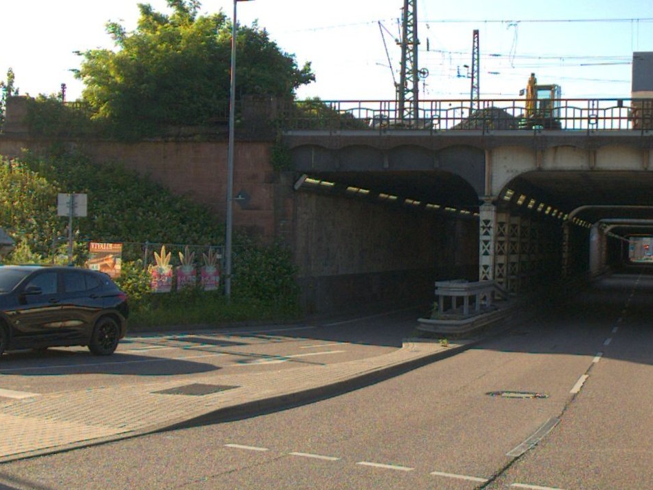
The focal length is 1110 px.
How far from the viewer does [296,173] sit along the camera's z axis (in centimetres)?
3555

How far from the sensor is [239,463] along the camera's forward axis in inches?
349

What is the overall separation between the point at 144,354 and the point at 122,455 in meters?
12.0

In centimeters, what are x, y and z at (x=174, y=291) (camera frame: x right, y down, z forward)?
(-404, 118, 2977)

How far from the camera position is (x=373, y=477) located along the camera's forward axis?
27.6 feet

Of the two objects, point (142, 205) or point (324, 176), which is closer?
point (142, 205)

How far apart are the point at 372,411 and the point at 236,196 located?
23.5 metres

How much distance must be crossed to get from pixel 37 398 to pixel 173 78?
24.8 m

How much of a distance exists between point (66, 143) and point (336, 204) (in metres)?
9.53

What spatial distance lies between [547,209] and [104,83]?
20378 millimetres

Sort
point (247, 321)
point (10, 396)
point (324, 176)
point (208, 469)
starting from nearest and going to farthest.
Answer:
point (208, 469)
point (10, 396)
point (247, 321)
point (324, 176)

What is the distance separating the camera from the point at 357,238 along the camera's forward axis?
42.7 m

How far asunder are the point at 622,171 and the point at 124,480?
90.8ft

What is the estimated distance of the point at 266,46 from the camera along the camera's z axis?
37885 millimetres

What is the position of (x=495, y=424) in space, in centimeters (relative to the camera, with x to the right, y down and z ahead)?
(179, 182, 1169)

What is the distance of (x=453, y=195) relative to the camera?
49.5 metres

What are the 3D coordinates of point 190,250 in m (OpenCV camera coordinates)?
(-3.72, 0.15, 30.48)

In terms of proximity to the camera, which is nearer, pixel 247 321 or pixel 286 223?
pixel 247 321

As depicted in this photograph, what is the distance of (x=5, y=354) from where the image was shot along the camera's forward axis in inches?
701

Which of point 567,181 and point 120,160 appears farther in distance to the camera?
point 567,181

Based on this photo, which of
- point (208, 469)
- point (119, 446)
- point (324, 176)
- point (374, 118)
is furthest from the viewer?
point (374, 118)

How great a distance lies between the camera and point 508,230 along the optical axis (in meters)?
40.3

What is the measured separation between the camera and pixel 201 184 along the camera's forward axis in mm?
35918
